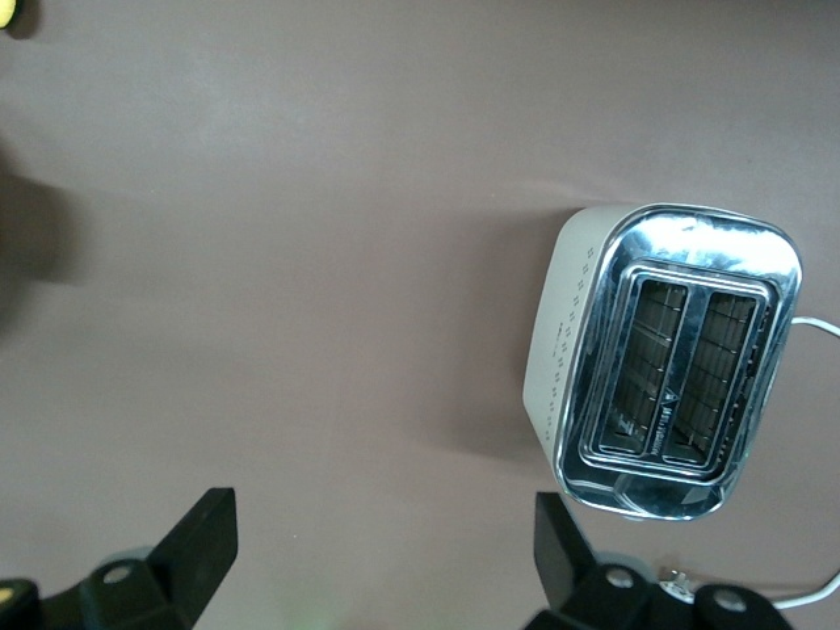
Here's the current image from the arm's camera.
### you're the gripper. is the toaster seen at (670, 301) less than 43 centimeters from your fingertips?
Yes

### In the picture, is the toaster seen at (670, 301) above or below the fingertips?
Above

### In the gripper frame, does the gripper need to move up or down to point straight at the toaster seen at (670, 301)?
Up

